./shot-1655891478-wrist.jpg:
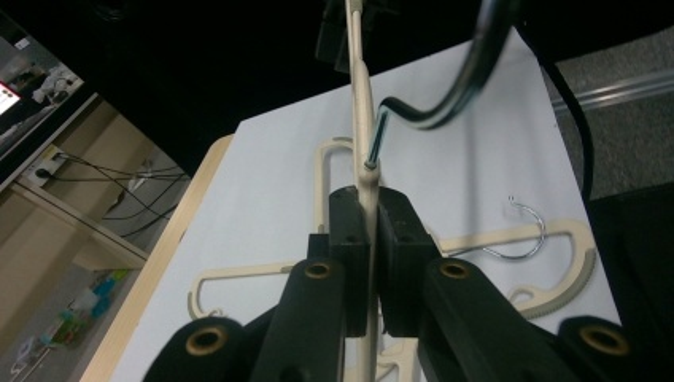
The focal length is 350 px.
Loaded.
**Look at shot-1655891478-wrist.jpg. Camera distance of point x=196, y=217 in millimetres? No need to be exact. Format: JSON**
{"estimate_mm": 530}

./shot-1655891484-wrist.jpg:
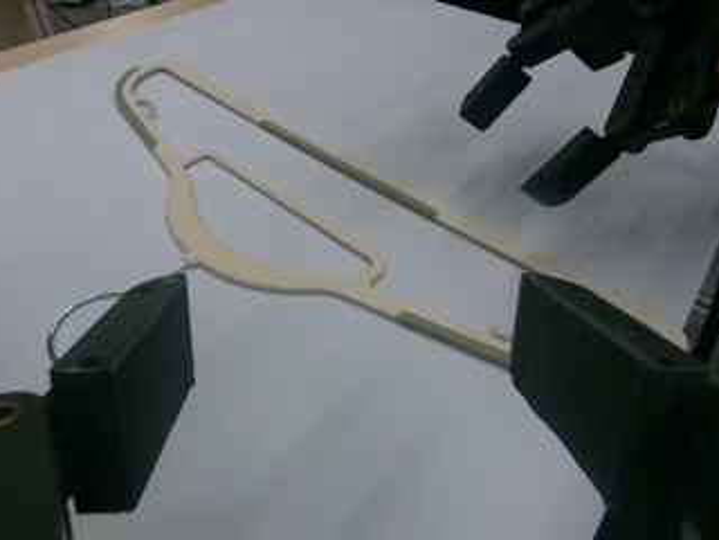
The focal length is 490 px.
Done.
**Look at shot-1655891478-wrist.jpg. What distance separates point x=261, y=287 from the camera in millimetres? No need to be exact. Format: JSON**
{"estimate_mm": 378}

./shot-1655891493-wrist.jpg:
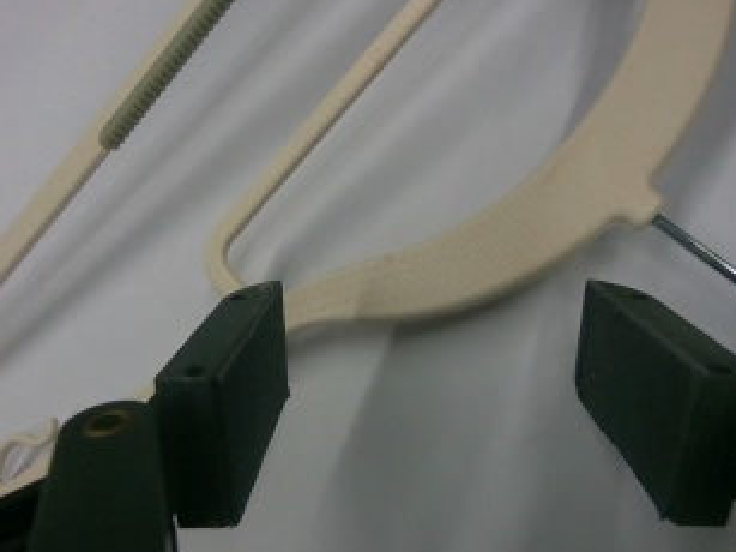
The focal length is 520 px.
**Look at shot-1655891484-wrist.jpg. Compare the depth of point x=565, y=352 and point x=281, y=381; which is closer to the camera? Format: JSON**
{"estimate": "point x=565, y=352"}

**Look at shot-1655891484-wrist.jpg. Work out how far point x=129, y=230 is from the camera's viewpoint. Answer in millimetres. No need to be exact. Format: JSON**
{"estimate_mm": 263}

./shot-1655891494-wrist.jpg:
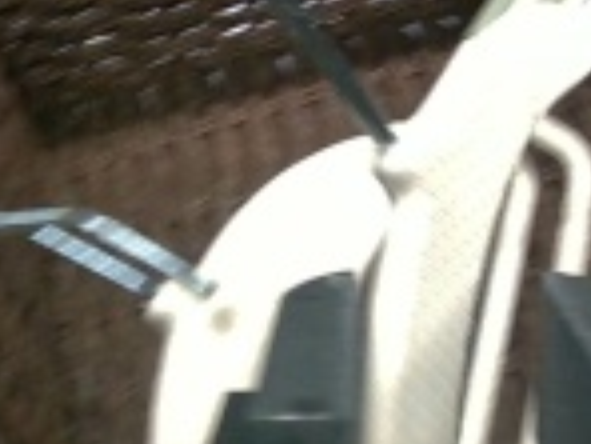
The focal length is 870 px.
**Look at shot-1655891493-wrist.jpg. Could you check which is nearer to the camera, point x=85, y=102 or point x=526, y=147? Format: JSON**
{"estimate": "point x=526, y=147"}

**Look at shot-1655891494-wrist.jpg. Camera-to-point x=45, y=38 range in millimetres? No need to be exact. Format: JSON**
{"estimate_mm": 266}

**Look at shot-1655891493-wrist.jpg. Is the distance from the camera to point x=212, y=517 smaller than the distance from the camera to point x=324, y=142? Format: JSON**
{"estimate": true}

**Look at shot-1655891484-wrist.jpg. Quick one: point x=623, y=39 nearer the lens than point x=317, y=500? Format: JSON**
{"estimate": false}

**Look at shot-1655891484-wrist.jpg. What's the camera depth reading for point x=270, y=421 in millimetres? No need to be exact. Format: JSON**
{"estimate_mm": 195}

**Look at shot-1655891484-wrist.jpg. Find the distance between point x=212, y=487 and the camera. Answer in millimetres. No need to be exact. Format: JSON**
{"estimate_mm": 175}

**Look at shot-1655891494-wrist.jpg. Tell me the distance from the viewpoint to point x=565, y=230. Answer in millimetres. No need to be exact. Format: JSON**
{"estimate_mm": 241}

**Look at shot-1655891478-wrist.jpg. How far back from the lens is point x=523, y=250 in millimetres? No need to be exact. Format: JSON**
{"estimate_mm": 272}

